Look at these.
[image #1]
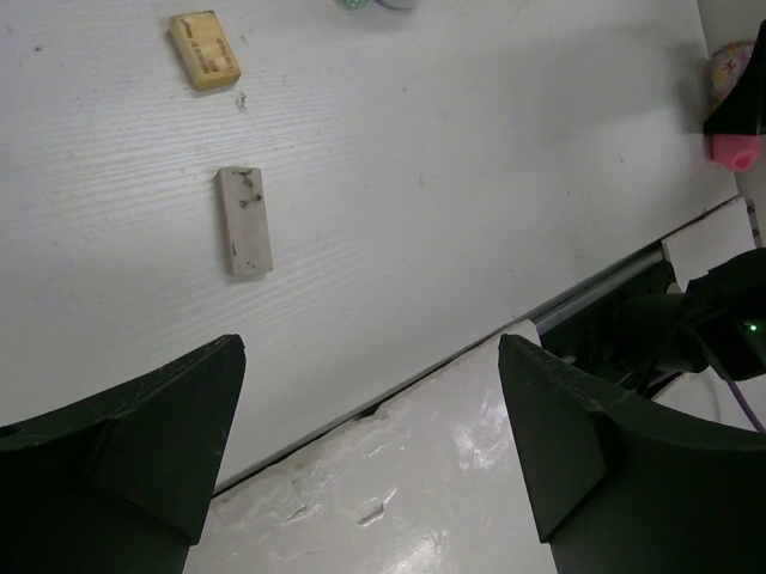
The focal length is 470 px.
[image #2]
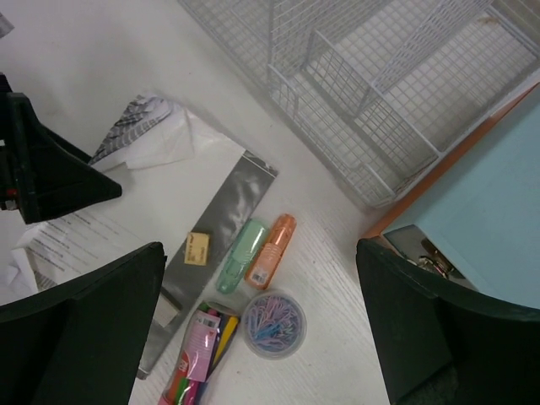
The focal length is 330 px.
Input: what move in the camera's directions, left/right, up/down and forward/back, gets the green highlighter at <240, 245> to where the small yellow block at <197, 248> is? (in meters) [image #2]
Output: left 0.045 m, down 0.002 m, back 0.012 m
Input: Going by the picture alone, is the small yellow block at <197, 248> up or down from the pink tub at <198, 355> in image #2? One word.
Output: up
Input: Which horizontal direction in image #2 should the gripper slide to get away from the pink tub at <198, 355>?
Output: right
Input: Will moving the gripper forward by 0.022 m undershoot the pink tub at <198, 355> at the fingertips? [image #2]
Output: nope
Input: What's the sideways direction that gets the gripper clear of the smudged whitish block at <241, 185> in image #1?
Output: right
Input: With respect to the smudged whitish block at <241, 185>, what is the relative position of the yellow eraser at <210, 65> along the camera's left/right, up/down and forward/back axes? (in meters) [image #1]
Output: left 0.013 m, up 0.058 m, back 0.006 m
